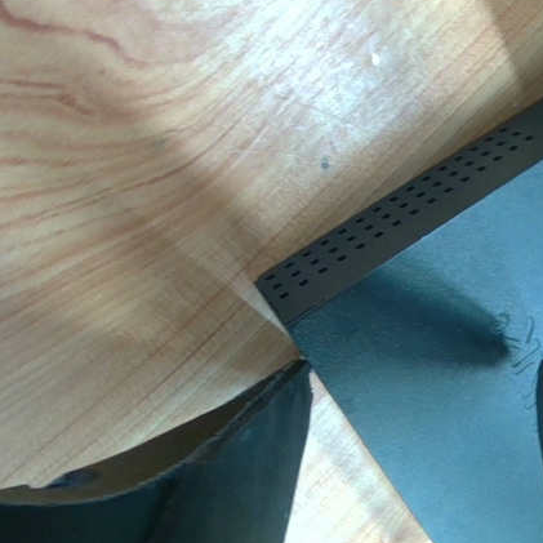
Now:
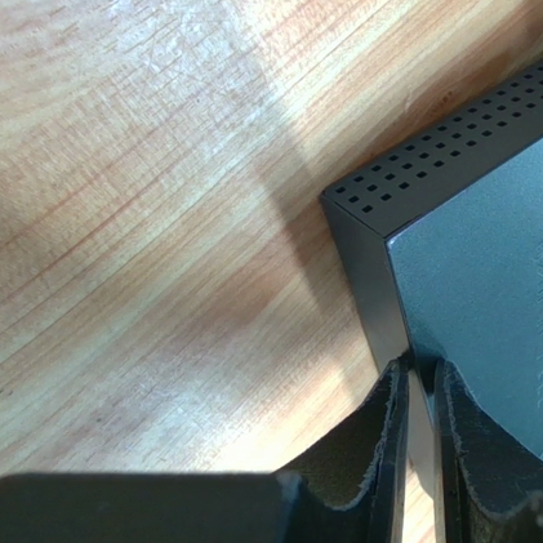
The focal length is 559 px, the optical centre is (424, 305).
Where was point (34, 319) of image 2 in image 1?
[145, 424]
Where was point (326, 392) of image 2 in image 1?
hidden
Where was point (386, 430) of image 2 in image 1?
on the gripper
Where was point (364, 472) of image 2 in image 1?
on the gripper
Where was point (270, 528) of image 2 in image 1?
on the gripper
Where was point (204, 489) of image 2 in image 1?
on the gripper
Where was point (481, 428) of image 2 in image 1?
on the gripper
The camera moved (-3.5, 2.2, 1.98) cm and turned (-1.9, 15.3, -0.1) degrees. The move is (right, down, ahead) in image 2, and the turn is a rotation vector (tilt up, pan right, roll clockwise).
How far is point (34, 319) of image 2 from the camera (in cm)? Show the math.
In image 1: (145, 424)
Lens distortion: small
Without the rotation = (145, 424) rotated by (1.9, -15.3, 0.1) degrees = (-73, 426)
Disparity in x = -73 - 34 = -107 px
Pixels from centre = -73 - 424 = -497 px
Depth = (focal length × move right - pixels from centre × move ahead) / disparity = (559 × (-3.5) - (-497) × 1.98) / (-107) = (-1956.5 - (-984.06)) / (-107) = -972.44 / (-107) = 9.1 cm
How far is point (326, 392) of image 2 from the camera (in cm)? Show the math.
In image 1: hidden, so can't triangulate
Estimated depth ≈ 16.4 cm
